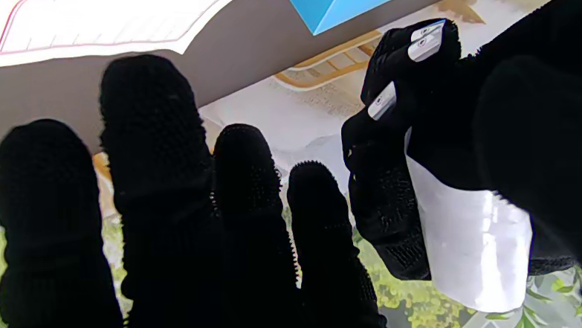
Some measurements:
The estimated depth of pixel x=455, y=315 from the camera is 514 millimetres.
The depth of pixel x=94, y=21 is 270 millimetres.
Measured point to point, pixel x=94, y=21 and pixel x=33, y=323 are 246 millimetres apart.
In this photo, of pixel x=357, y=88 and pixel x=154, y=163, the more distant one is pixel x=357, y=88.
Depth-wise, pixel x=267, y=82 exceeds pixel x=90, y=238 by 537 millimetres.
